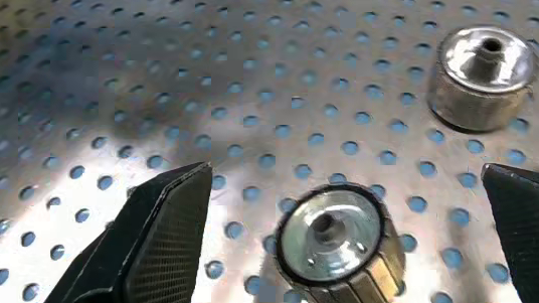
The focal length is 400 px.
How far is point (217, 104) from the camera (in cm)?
17.9
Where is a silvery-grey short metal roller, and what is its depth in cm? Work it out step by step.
Position in the image: (485, 74)
Edges: (471, 130), (495, 27)
Size in the image = sqrt((495 - 471)^2 + (130 - 27)^2) = 106 px
Real size: about 4.1 cm
Distance from the camera = focal length * real size / size in the image = 400 * 4.1 / 106 = 15.5 cm
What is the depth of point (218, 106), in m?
0.18
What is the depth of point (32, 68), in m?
0.21
